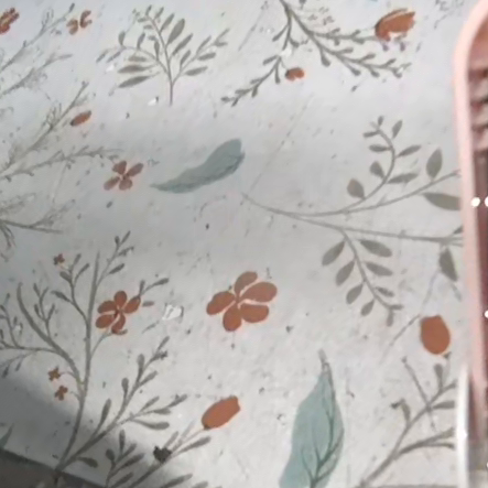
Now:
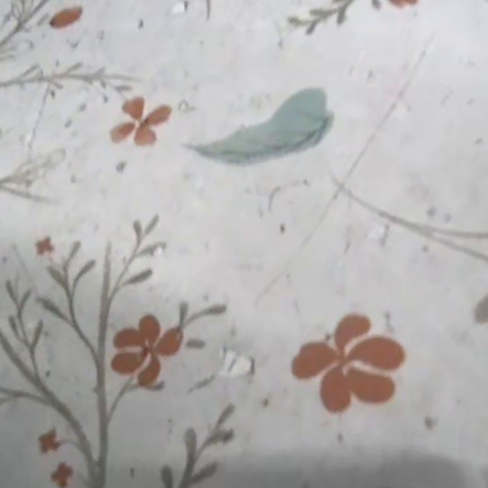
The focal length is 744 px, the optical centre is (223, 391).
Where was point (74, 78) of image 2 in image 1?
[83, 155]
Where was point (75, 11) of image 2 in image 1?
[86, 114]
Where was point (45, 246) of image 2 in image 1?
[59, 259]
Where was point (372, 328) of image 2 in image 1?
[258, 278]
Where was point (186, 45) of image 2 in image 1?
[155, 124]
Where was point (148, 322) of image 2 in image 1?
[119, 295]
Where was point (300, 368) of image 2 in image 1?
[211, 308]
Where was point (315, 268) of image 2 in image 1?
[225, 248]
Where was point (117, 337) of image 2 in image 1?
[100, 307]
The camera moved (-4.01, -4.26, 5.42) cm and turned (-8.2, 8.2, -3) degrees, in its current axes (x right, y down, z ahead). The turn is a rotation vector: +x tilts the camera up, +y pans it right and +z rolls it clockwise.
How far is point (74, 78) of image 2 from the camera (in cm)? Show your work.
Match in image 1: (83, 155)
Lens distortion: small, but non-square pixels can throw off triangulation
Estimated depth ≈ 16.3 cm
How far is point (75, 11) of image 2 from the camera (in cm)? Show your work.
Match in image 1: (86, 114)
Lens distortion: small, but non-square pixels can throw off triangulation
Estimated depth ≈ 17.1 cm
